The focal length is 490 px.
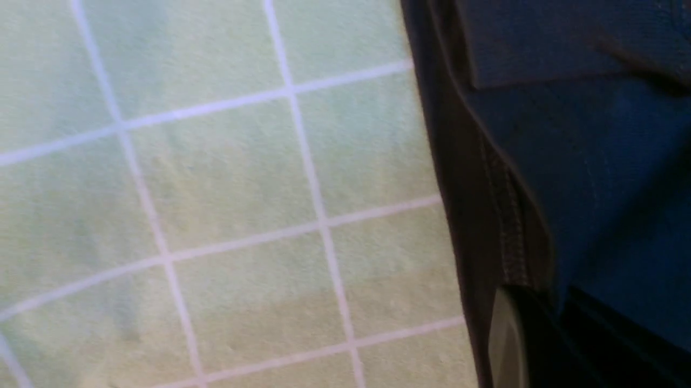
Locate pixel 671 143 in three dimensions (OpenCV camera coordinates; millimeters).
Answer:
(83, -15, 126)

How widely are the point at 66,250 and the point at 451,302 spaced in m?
0.112

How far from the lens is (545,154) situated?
125 millimetres

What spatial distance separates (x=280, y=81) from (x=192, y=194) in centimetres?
4.1

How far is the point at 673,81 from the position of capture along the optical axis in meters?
0.123

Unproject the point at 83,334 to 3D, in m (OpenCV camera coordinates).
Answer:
(-0.076, 0.039, 0.142)

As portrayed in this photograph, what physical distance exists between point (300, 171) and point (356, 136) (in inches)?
0.75

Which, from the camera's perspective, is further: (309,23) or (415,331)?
(415,331)

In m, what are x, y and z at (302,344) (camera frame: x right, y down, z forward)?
(-0.014, 0.045, 0.151)

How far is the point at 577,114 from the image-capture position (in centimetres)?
12.4

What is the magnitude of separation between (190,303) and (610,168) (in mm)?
122

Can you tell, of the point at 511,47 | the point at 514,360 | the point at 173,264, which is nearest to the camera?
the point at 514,360

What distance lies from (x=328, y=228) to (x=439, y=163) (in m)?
0.037

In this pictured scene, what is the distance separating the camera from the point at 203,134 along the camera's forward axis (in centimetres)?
13.6

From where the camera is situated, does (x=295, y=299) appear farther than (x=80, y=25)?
Yes

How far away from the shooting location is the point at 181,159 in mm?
137

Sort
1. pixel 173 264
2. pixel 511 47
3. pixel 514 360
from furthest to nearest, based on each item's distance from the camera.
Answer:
pixel 173 264 > pixel 511 47 > pixel 514 360

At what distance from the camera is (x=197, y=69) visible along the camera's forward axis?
13.2 cm

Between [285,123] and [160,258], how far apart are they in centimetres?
5.4

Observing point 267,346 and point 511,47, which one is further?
point 267,346

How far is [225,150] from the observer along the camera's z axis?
0.451 ft

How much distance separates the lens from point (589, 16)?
121 millimetres

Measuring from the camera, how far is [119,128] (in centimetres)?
13.1
